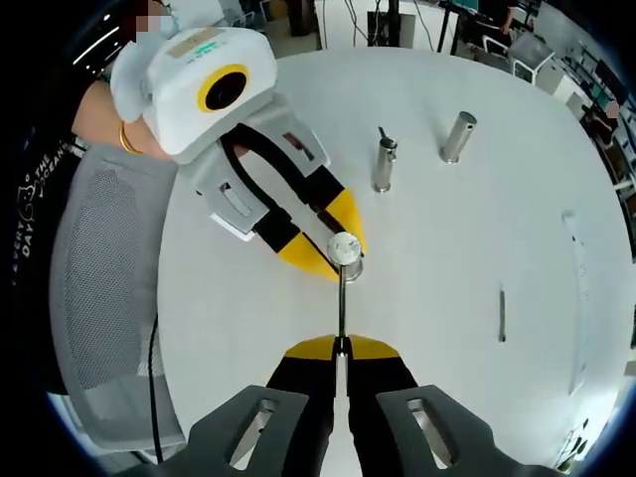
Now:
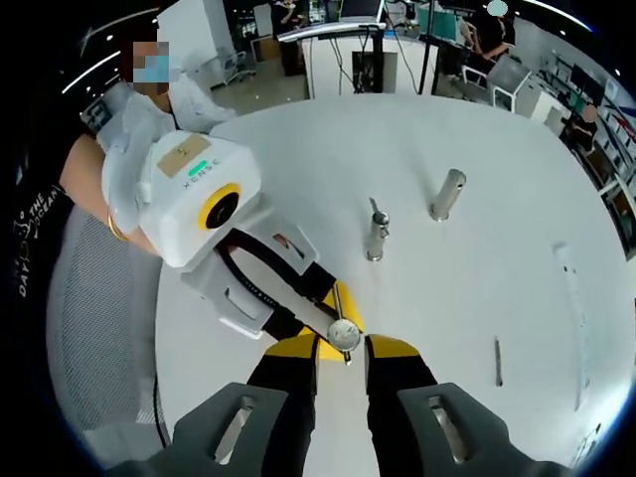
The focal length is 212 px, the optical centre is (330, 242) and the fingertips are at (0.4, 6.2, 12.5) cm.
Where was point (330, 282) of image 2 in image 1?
[336, 190]
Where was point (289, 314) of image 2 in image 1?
[285, 216]
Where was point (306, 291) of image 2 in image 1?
[309, 197]
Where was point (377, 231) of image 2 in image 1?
[384, 156]
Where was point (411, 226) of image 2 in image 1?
[420, 164]
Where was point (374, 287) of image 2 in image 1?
[379, 217]
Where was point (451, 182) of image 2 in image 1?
[461, 124]
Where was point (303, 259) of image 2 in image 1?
[311, 162]
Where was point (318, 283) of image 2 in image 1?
[323, 190]
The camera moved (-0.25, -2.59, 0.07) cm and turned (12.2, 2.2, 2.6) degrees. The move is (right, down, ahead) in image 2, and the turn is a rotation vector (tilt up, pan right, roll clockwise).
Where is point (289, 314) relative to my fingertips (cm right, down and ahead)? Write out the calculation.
In image 1: (285, 216)
Lens distortion: too large to triangulate
Depth by eye ≈ 13.2 cm
Right of the camera ≈ -2.7 cm
Down from the camera ≈ 4.7 cm
From the fingertips = (right, down, depth) - fingertips = (-2.7, 4.7, 13.2) - (0.4, 6.2, 12.5) = (-3.1, -1.5, 0.7) cm
If I closed now, would that point be between the fingertips? maybe
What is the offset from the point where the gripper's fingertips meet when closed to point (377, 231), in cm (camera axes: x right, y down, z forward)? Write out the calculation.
In image 1: (384, 156)
Lens distortion: too large to triangulate
Depth by eye ≈ 15.8 cm
Right of the camera = (x - centre x) × depth / focal length = (377 - 330) × 15.8 / 212 = 3.5 cm
Down from the camera = (y - centre y) × depth / focal length = (231 - 242) × 15.8 / 212 = -0.8 cm
From the fingertips = (right, down, depth) - fingertips = (3.5, -0.8, 15.8) - (0.4, 6.2, 12.5) = (3.1, -7.0, 3.3) cm
If I closed now, would that point be between the fingertips? no
